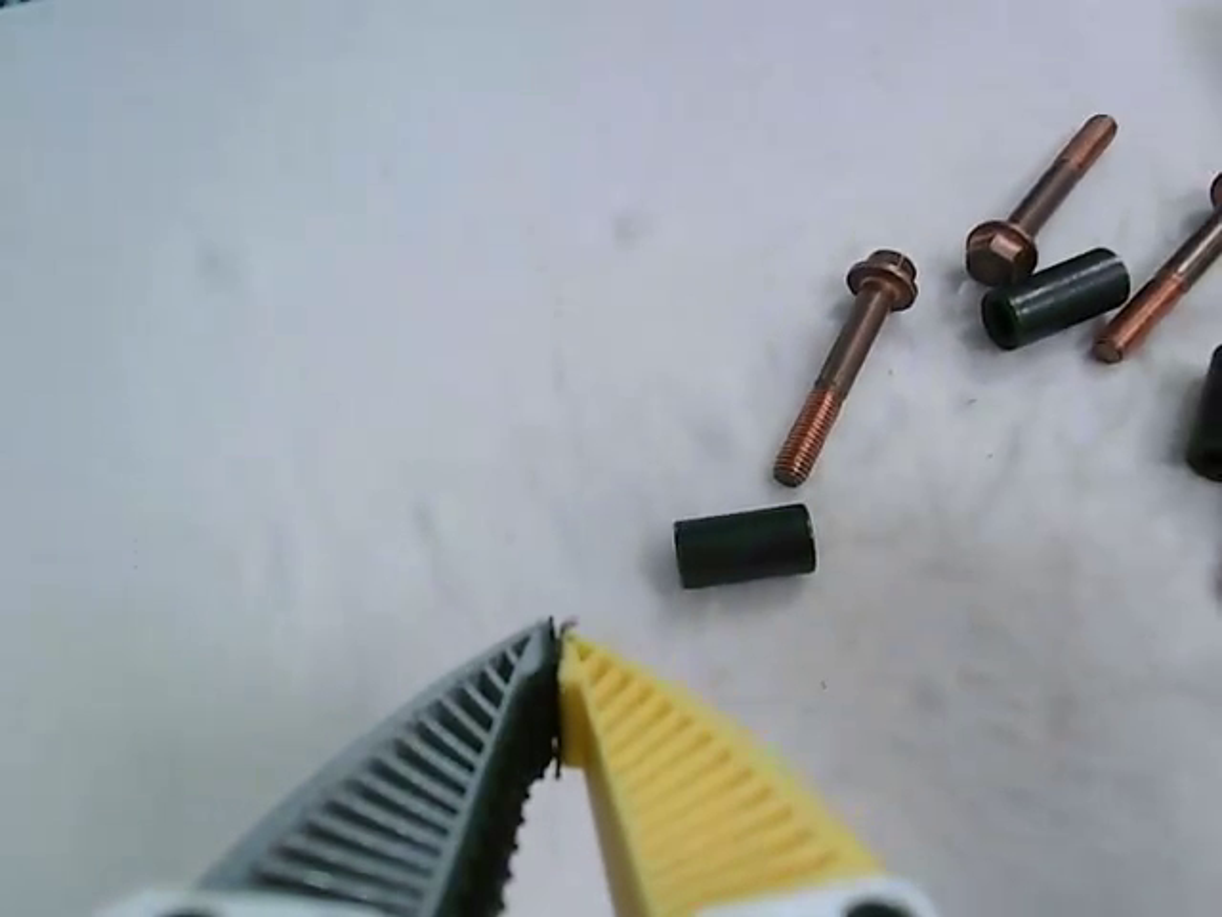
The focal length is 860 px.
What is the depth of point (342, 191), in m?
0.309
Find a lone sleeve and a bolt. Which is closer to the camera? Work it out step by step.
Lone sleeve: at (745, 545), depth ≈ 21.0 cm
Bolt: at (844, 369), depth ≈ 23.3 cm
Depths: 21.0 < 23.3
Closer: lone sleeve
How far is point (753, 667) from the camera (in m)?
0.210
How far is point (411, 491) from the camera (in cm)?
24.8
